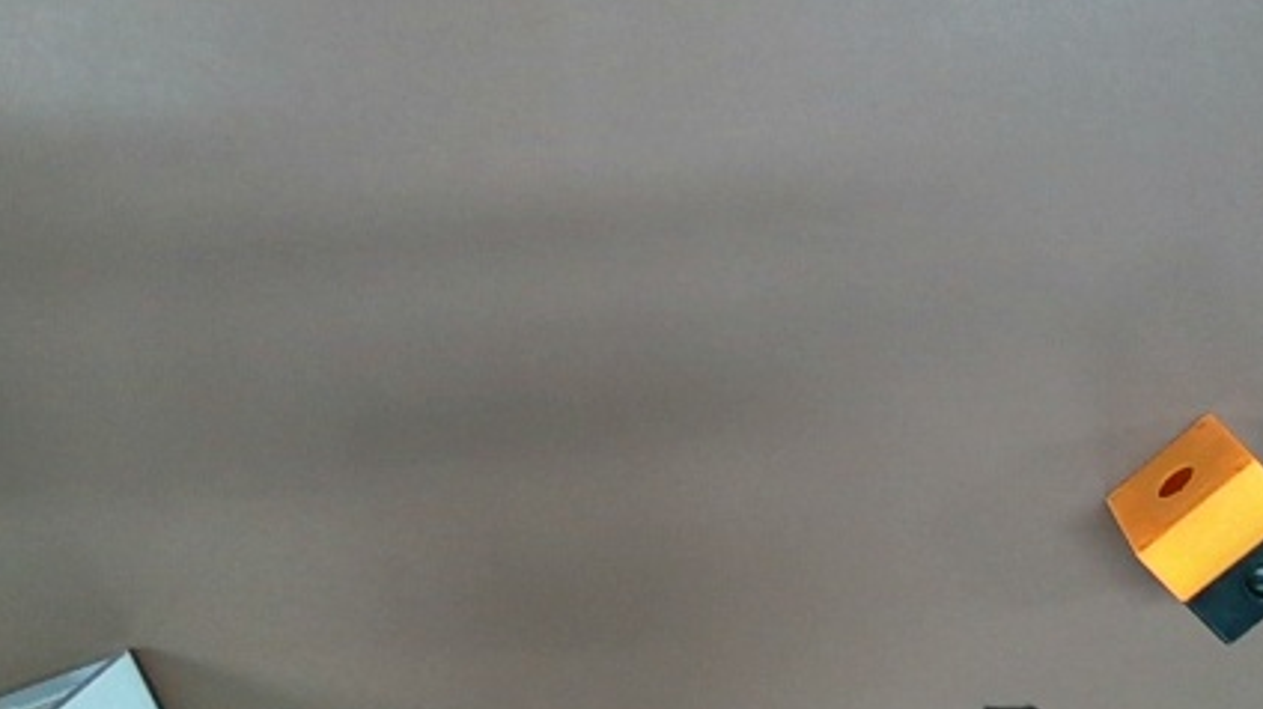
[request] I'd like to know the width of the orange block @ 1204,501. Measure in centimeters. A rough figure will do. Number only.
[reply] 7
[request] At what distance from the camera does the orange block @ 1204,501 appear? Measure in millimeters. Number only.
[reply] 537
